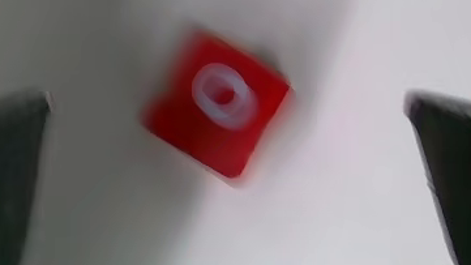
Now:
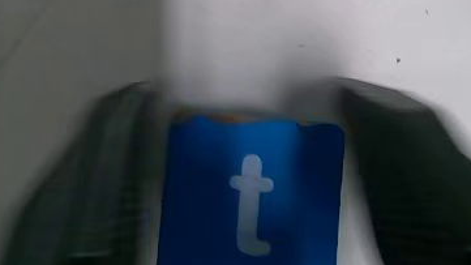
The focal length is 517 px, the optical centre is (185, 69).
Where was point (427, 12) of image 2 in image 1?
[321, 17]
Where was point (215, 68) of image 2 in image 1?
out of view
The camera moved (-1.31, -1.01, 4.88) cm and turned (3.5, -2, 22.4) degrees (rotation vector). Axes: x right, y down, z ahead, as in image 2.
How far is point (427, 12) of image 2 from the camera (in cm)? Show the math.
In image 1: (321, 17)
Lens distortion: small
With the camera's turn undone = (321, 17) rotated by (-3.5, 2, -22.4) degrees = (315, -4)
Shift in x = 315 - 427 = -112 px
Pixels from centre = 315 - 185 = 130 px
Depth = (focal length * move right - pixels from centre * move ahead) / shift = (517 * (-1.31) - 130 * 4.88) / (-112) = (-677.27 - 634.4) / (-112) = -1311.67 / (-112) = 11.7 cm
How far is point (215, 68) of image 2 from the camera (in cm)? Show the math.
In image 1: out of view, so can't triangulate
Depth by eye ≈ 11.3 cm
